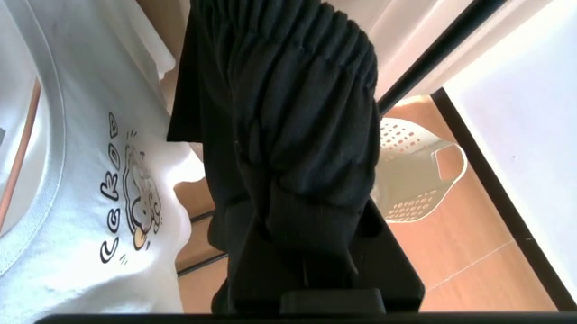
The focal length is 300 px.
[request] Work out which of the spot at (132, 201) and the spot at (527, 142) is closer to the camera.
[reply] That would be the spot at (132, 201).
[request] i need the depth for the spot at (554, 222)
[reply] Looks like 1.122 m.
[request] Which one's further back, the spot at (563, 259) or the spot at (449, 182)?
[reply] The spot at (563, 259) sits farther back.
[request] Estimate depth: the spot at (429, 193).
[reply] Roughly 1.015 m from the viewpoint.
